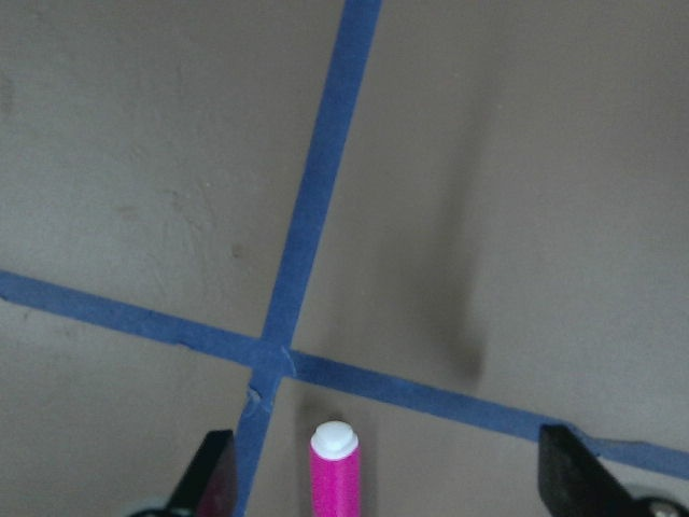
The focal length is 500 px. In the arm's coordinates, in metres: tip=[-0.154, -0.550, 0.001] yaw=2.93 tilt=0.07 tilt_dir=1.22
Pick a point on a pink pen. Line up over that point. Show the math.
Pink pen: at (336, 457)
Going straight down, the gripper lands at: (382, 425)
Offset right in the image ≈ -0.015 m
Offset up in the image ≈ -0.005 m
Image right, in the arm's axes = (cos(yaw), sin(yaw)) = (cos(2.93), sin(2.93)) = (-0.978, 0.210)
Image up, in the arm's axes = (-sin(yaw), cos(yaw)) = (-0.210, -0.978)
Move = offset right × image right + offset up × image up = -0.015 × (-0.978, 0.210) + (-0.005) × (-0.210, -0.978) = (0.016, 0.002) m
New position = tip + move = (-0.154, -0.550) + (0.016, 0.002) = (-0.138, -0.548) m
Distance to move = √(0.016² + 0.002²) = 0.016 m
Lined up before moving (within 0.02 m)? 0.016 < 0.02, so yes
